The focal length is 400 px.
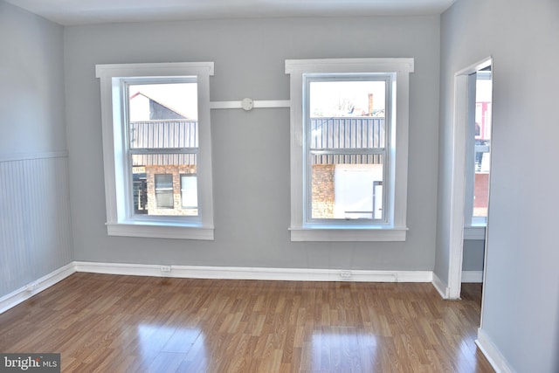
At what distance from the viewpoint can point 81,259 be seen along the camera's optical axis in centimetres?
439

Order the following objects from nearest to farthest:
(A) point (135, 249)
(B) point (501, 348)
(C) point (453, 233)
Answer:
(B) point (501, 348), (C) point (453, 233), (A) point (135, 249)

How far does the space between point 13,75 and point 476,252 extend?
4628 mm

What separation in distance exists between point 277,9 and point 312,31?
1.41ft

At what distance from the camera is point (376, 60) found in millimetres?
3826

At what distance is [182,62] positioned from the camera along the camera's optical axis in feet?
13.1

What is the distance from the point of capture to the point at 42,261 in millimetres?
3908

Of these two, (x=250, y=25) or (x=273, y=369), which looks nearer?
(x=273, y=369)

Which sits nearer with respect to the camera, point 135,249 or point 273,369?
point 273,369

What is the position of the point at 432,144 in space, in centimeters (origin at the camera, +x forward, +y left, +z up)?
(390, -148, 40)

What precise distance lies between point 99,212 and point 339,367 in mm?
3001

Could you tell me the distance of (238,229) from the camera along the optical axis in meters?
4.12

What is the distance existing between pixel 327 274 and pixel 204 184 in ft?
5.06

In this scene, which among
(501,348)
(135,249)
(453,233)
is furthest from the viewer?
(135,249)

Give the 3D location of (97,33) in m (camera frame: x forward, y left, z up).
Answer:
(4.09, 1.84, 1.55)

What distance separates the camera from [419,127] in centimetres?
389

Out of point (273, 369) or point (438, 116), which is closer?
point (273, 369)

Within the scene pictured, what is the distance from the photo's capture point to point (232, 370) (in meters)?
2.56

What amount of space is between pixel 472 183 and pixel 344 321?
200cm

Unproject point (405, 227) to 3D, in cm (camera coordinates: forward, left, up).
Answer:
(397, -124, -40)

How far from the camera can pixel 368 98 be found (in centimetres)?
402

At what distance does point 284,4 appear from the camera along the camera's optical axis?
3504 millimetres

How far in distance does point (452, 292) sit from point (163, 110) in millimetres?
3314
